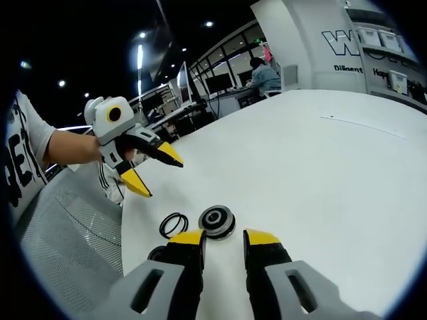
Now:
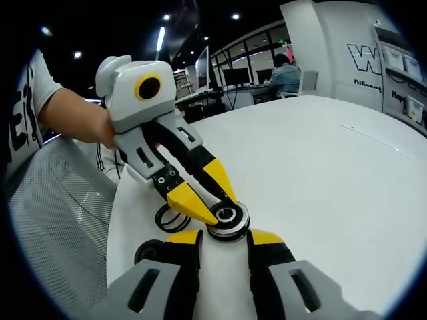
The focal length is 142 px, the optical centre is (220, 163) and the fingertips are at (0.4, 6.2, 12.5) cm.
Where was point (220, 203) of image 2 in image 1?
[208, 208]
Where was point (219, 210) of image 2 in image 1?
[208, 214]
